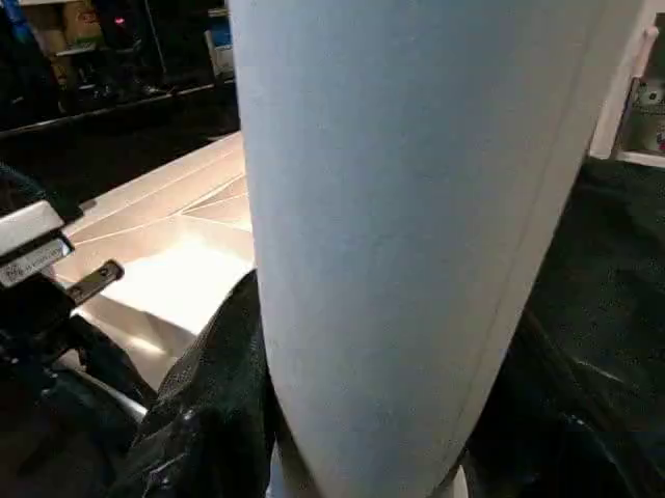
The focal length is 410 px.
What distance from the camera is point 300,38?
1.69 inches

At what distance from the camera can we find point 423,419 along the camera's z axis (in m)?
0.065

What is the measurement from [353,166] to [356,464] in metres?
0.052

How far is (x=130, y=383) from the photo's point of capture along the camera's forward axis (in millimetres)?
225

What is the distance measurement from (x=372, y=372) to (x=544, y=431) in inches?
1.09

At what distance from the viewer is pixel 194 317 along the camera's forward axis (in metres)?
0.283

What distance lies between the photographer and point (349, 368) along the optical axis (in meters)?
0.061

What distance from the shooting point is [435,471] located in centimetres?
7.4

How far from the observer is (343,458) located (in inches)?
2.76

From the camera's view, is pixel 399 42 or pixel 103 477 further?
pixel 103 477

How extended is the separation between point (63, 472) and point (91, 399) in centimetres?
4.6

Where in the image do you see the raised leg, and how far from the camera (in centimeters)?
[416,229], 4.9 centimeters

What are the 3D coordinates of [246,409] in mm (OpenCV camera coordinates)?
(-13, 25, 64)

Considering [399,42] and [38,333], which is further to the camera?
[38,333]

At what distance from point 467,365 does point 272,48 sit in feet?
0.167

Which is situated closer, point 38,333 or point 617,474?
point 617,474

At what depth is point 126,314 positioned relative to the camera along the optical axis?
0.292 metres

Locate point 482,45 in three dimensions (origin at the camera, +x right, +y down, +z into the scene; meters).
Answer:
(0.014, -0.020, 0.039)
